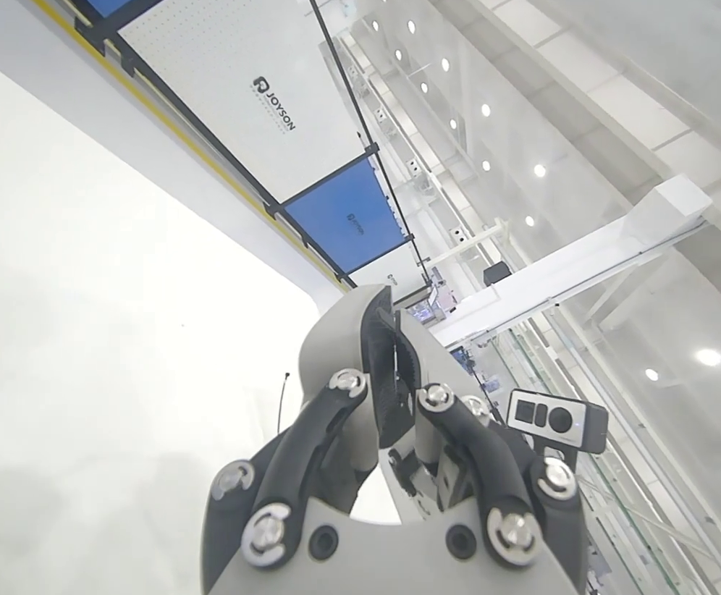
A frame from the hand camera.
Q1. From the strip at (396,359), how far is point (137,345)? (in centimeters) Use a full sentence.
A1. distance from the strip at (396,359) to point (137,345) is roughly 27.4 cm

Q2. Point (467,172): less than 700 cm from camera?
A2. yes

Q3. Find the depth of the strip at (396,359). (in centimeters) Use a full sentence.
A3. The distance between the camera and the strip at (396,359) comes out to 12.3 cm.

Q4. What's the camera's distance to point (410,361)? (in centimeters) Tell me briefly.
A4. The z-distance from the camera to point (410,361) is 11.0 cm.

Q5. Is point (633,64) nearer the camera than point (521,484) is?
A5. no

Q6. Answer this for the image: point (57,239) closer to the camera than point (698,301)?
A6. yes

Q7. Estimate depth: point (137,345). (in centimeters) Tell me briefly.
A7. Measured from the camera, point (137,345) is 30.1 cm away.

